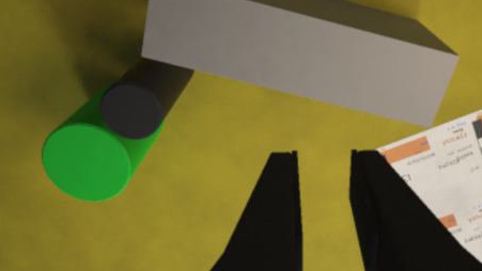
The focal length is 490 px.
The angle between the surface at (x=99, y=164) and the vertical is 90 degrees.
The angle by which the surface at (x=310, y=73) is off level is 0 degrees.
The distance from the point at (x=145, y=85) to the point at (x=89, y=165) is 5.7 cm.
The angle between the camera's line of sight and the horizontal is 65 degrees.
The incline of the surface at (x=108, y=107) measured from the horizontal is 0 degrees.
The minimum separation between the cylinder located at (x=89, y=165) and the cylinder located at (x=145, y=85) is 0.7 cm.
